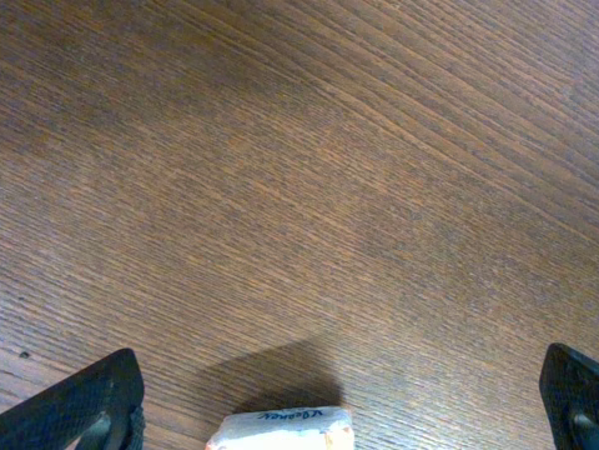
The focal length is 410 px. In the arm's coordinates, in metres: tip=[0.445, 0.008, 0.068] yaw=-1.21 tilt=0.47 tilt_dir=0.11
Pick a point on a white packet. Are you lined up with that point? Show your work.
White packet: pixel (300, 429)
Where the gripper would land: (319, 306)
Offset right in the image ≈ -0.008 m
Offset up in the image ≈ -0.041 m
Image right, in the arm's axes = (cos(yaw), sin(yaw)) = (cos(-1.21), sin(-1.21)) = (0.353, -0.936)
Image up, in the arm's axes = (-sin(yaw), cos(yaw)) = (0.936, 0.353)
Move = offset right × image right + offset up × image up = -0.008 × (0.353, -0.936) + (-0.041) × (0.936, 0.353) = (-0.041, -0.007) m
New position = tip + move = (0.445, 0.008) + (-0.041, -0.007) = (0.404, 0.001) m
Distance to move = √((-0.041)² + (-0.007)²) = 0.042 m
Lined up (within 0.02 m)? 0.042 ≥ 0.02, so no
